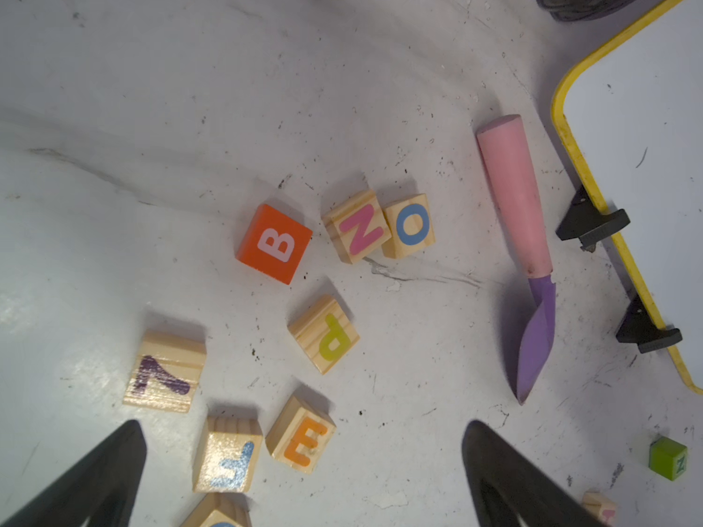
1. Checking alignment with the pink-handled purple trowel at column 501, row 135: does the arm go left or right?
right
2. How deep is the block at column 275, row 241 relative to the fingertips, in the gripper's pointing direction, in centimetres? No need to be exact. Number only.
8
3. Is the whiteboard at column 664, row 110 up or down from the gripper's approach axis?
up
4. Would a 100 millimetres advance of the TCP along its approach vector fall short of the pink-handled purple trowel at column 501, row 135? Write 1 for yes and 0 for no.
1
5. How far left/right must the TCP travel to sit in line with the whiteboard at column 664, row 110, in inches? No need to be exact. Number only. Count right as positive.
9
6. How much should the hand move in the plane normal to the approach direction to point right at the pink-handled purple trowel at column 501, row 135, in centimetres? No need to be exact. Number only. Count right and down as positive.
12, -6
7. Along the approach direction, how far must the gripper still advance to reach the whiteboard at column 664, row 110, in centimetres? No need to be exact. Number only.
16
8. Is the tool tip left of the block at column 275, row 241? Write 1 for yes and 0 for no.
0
